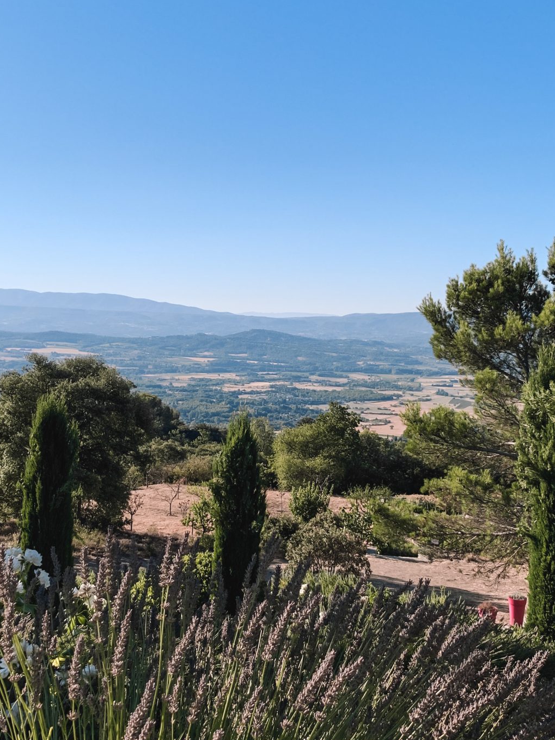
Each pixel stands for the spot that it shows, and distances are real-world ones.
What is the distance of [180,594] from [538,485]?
5.82 meters

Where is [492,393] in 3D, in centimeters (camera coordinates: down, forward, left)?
(38, 962, -339)

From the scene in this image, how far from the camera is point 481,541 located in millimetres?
9432

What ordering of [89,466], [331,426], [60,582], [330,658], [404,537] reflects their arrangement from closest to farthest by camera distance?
[330,658] → [60,582] → [404,537] → [89,466] → [331,426]

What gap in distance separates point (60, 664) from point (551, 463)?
593 cm

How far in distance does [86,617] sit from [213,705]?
1.85 metres

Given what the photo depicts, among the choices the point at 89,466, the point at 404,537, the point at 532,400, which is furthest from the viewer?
the point at 89,466

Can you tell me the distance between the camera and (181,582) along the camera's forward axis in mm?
2519

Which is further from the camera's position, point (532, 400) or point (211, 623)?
point (532, 400)

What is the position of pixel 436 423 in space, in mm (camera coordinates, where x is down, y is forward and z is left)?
(862, 9635, -2521)

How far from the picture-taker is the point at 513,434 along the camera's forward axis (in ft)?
31.9

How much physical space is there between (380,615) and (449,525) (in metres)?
7.18

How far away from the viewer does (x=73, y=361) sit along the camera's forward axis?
557 inches

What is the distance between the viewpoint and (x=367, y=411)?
72225 mm

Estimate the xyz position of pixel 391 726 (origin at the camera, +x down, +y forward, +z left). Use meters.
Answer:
(1.22, 2.07, -0.39)

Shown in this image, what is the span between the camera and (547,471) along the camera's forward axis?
7.09m

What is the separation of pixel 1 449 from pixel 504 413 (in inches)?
366

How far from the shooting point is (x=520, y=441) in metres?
7.47

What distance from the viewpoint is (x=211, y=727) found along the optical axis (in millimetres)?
1886

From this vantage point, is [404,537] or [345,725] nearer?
[345,725]

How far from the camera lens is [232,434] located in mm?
7960

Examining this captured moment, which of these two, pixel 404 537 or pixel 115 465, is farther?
pixel 115 465

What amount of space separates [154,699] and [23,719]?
0.40 meters
